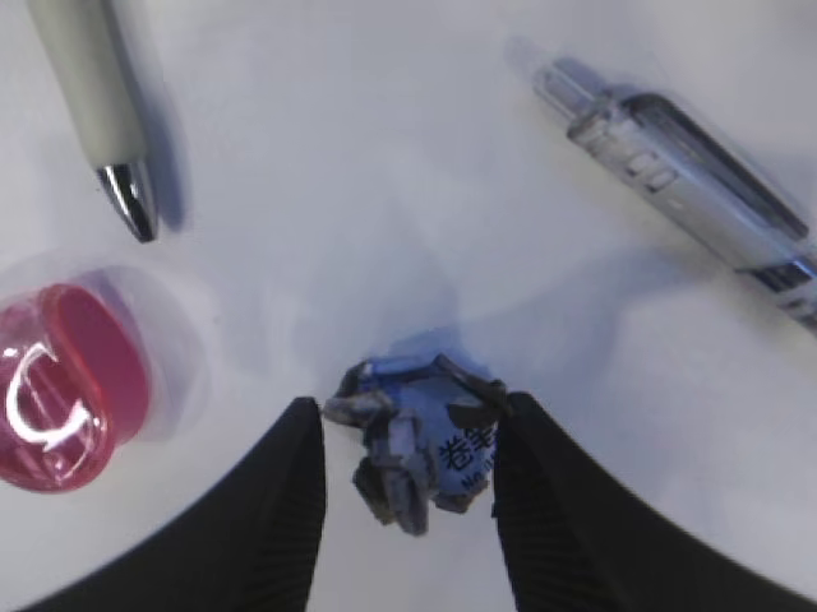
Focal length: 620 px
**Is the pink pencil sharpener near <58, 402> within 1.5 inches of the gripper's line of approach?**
No

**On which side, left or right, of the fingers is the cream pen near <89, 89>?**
Left

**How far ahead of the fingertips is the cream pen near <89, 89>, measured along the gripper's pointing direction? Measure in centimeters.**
2.1 centimeters

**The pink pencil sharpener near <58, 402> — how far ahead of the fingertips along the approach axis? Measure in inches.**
0.3 inches

